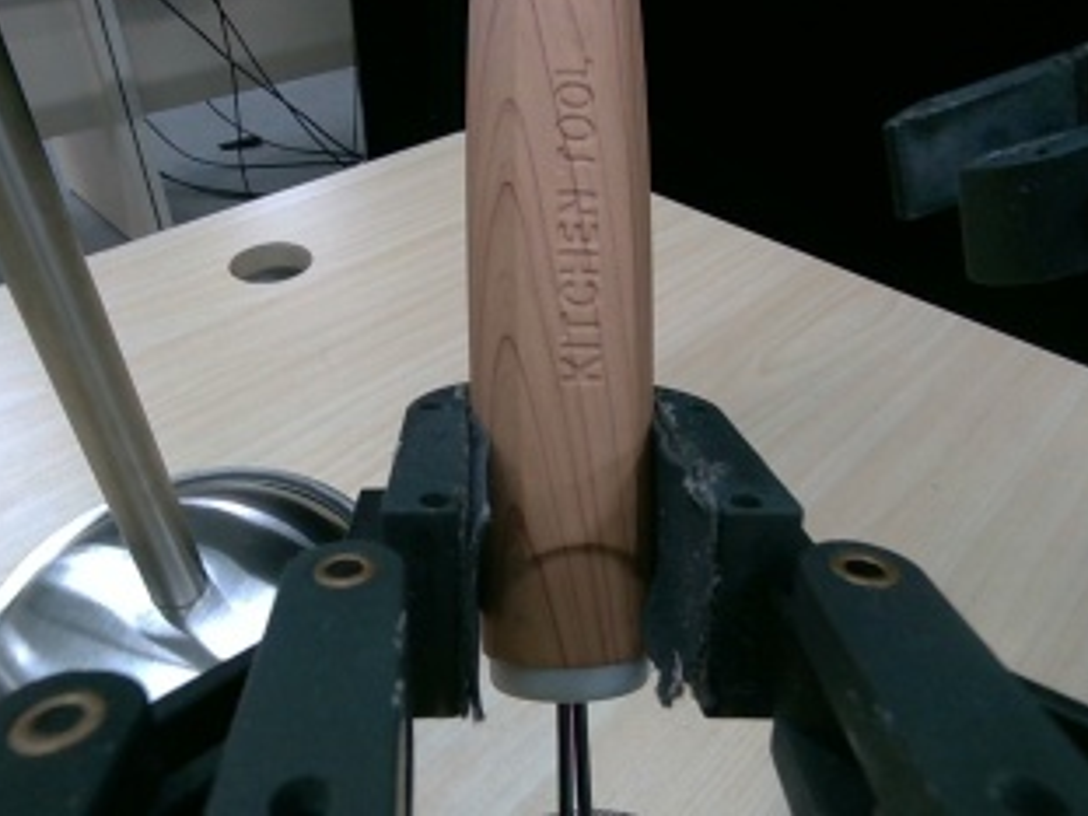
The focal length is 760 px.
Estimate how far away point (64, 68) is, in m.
1.233
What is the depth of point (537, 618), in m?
0.081
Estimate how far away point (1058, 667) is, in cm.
26.7
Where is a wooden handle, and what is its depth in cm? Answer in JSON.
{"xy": [554, 78], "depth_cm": 8.1}
